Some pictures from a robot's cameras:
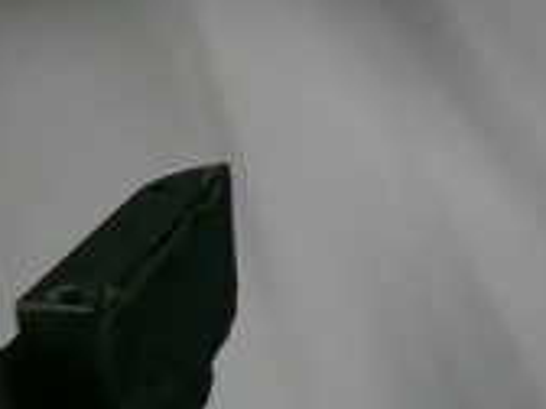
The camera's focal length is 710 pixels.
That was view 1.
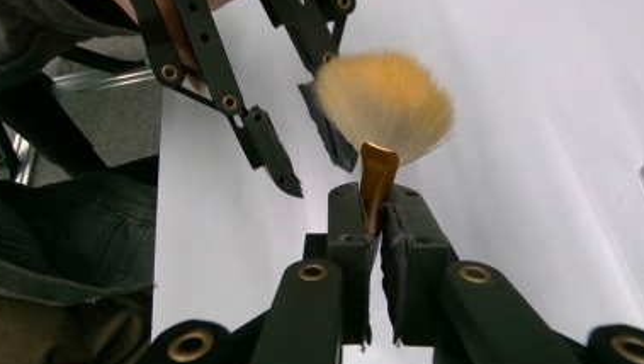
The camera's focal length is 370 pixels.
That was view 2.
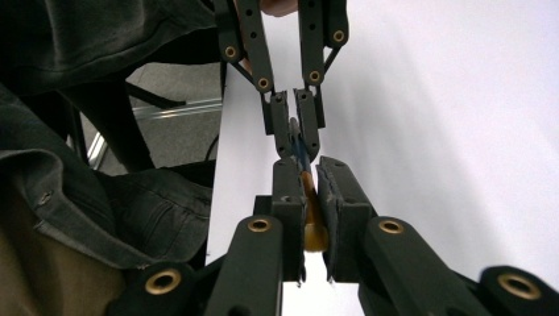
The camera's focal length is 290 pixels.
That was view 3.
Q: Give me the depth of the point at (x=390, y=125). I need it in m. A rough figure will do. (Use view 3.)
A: 0.26 meters
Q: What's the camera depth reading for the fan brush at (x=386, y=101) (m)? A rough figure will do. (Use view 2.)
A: 0.10 meters
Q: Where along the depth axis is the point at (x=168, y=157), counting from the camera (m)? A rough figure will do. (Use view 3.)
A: 1.10 meters
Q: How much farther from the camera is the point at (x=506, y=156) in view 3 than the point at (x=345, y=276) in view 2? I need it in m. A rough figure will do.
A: 0.15 meters
